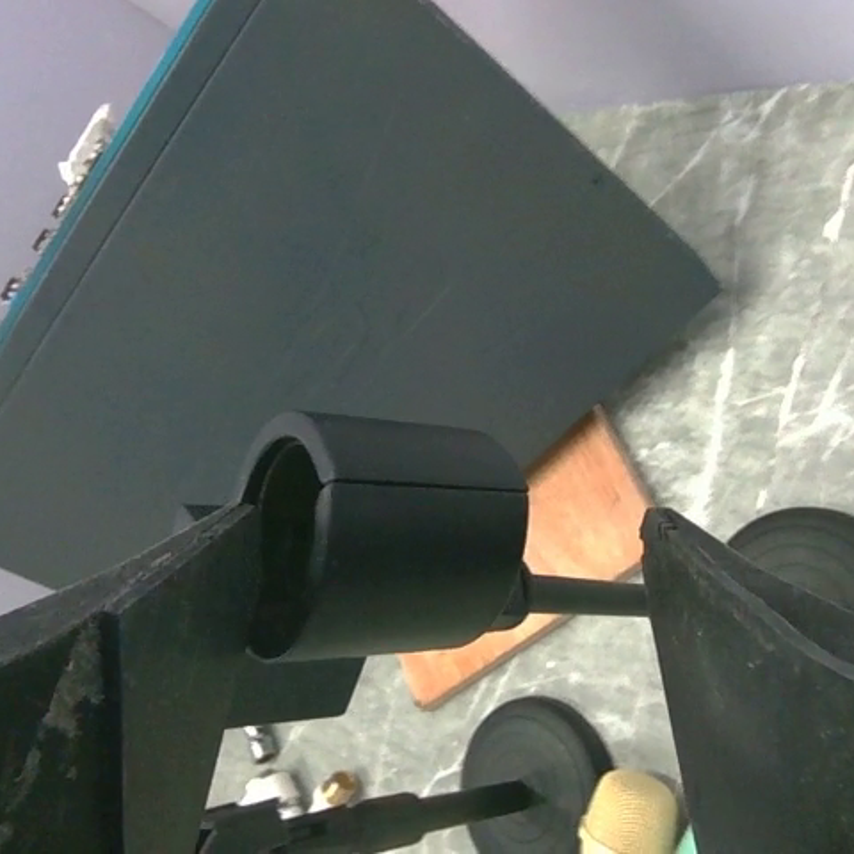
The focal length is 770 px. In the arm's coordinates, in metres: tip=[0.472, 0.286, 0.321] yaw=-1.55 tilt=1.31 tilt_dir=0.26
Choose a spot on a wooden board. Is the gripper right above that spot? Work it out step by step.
Wooden board: at (589, 499)
Going straight down, the gripper lands at: (450, 520)
Error right in the picture ≈ -0.156 m, ignoring height (the point only appears right of the landing spot because of the viewpoint)
Error up in the picture ≈ 0.088 m
Picture right, in the arm's axes = (cos(yaw), sin(yaw)) = (cos(-1.55), sin(-1.55)) = (0.021, -1.000)
Picture up, in the arm's axes = (-sin(yaw), cos(yaw)) = (1.000, 0.021)
Move = error right × picture right + error up × picture up = -0.156 × (0.021, -1.000) + 0.088 × (1.000, 0.021) = (0.085, 0.158) m
New position = tip + move = (0.472, 0.286) + (0.085, 0.158) = (0.557, 0.444) m
Distance to move = √(0.085² + 0.158²) = 0.179 m
Lined up (within 0.02 m)? 0.179 ≥ 0.02, so no
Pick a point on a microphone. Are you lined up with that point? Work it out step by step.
Microphone: at (630, 819)
Going straight down, the gripper lands at: (450, 520)
Error right in the picture ≈ -0.128 m, ignoring height (the point only appears right of the landing spot because of the viewpoint)
Error up in the picture ≈ -0.085 m
Picture right, in the arm's axes = (cos(yaw), sin(yaw)) = (cos(-1.55), sin(-1.55)) = (0.021, -1.000)
Picture up, in the arm's axes = (-sin(yaw), cos(yaw)) = (1.000, 0.021)
Move = error right × picture right + error up × picture up = -0.128 × (0.021, -1.000) + (-0.085) × (1.000, 0.021) = (-0.088, 0.126) m
New position = tip + move = (0.472, 0.286) + (-0.088, 0.126) = (0.384, 0.412) m
Distance to move = √((-0.088)² + 0.126²) = 0.154 m
Lined up (within 0.02 m)? 0.154 ≥ 0.02, so no
